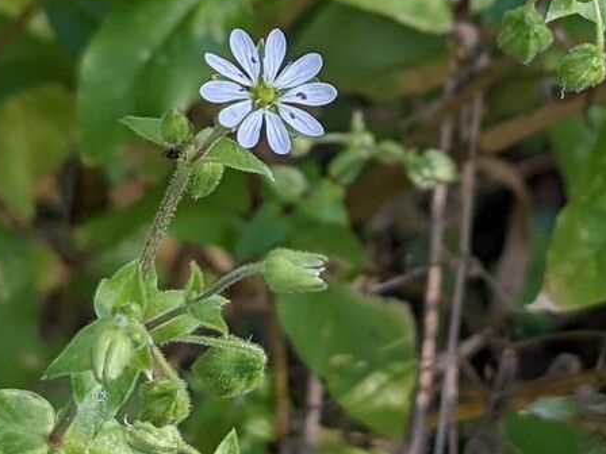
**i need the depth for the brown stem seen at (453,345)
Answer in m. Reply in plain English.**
It's about 0.294 m away.

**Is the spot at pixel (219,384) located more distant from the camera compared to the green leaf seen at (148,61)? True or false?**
false

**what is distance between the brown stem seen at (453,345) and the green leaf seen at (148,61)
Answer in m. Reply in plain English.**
It's about 0.063 m.

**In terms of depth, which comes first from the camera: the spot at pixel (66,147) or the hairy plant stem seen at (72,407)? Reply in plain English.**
The hairy plant stem seen at (72,407) is closer.

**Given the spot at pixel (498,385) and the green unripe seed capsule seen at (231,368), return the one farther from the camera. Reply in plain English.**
The more distant is the spot at pixel (498,385).

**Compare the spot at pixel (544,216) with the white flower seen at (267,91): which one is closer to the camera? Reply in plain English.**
The white flower seen at (267,91), I think.

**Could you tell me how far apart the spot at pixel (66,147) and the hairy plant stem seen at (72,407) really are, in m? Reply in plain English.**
Somewhere around 0.143 m.

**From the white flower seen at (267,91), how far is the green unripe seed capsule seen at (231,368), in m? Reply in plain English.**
Somewhere around 0.030 m.

